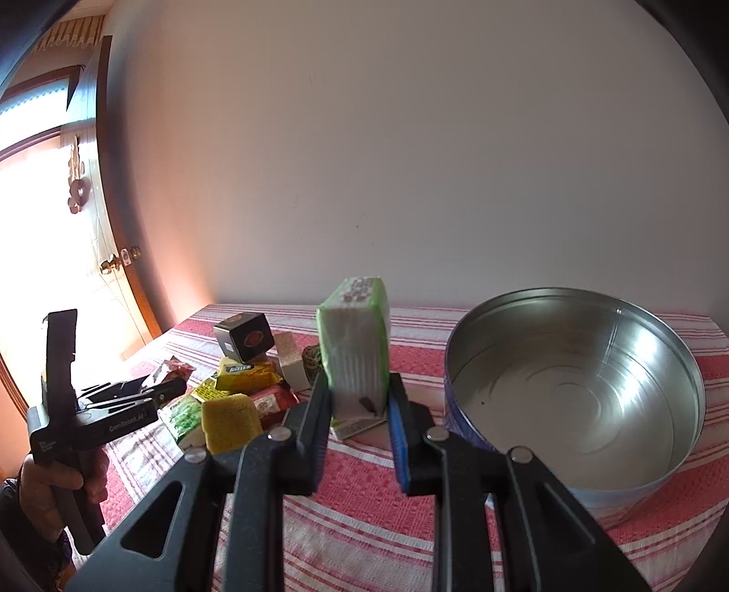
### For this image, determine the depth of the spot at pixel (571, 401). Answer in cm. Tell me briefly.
Maybe 20.3 centimeters.

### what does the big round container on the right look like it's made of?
shiny metal

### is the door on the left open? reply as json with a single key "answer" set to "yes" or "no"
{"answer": "yes"}

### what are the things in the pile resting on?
a red and white striped tablecloth

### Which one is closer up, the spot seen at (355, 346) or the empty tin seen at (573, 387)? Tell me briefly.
It's the spot seen at (355, 346).

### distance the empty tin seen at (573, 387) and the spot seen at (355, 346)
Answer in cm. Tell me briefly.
Close to 26.1 centimeters.

